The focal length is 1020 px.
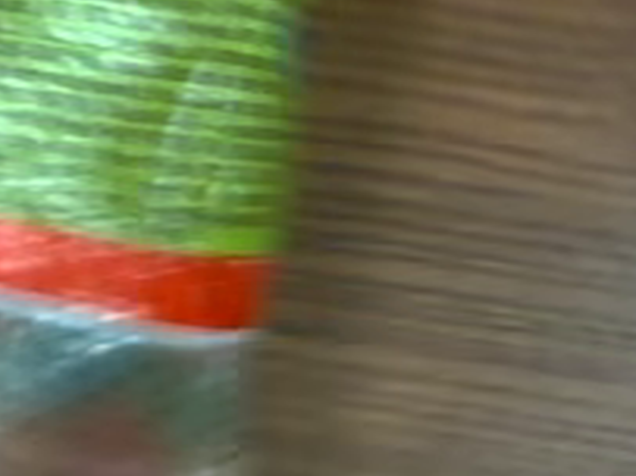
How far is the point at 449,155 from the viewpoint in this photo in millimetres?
134

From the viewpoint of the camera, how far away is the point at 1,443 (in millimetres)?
124

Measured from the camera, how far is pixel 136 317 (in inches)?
4.97

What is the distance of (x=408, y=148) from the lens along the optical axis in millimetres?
133

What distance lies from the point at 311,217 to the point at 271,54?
2.1cm

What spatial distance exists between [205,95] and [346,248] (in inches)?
1.06

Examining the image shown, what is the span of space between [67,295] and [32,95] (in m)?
0.025

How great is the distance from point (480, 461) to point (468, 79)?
5.1 centimetres

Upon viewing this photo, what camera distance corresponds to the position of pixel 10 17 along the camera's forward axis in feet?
0.399

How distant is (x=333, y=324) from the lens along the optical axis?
0.136 meters

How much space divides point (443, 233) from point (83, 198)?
4.6cm

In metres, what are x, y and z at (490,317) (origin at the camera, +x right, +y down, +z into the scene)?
(0.022, 0.011, 0.139)

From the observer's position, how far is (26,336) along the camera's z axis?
123 millimetres

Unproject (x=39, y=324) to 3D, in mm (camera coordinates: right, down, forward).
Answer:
(-35, 11, 123)

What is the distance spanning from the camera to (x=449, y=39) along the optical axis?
13.2 cm

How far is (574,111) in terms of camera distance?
0.136 metres

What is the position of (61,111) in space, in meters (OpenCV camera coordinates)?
(-0.031, -0.016, 0.122)
